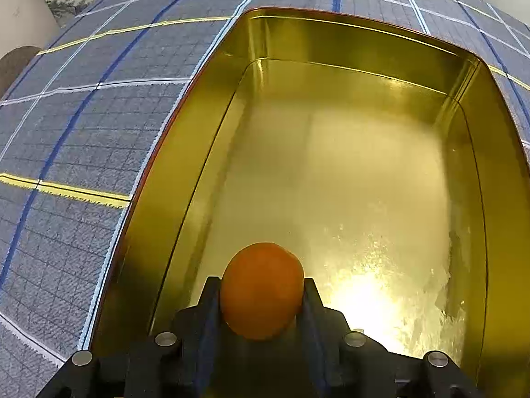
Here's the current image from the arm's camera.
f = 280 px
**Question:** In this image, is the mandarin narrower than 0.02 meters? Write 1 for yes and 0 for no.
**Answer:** 0

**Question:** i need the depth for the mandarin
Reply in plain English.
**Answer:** It's about 0.098 meters away.

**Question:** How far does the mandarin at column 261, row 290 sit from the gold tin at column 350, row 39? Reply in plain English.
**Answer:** That's roughly 0.165 meters.

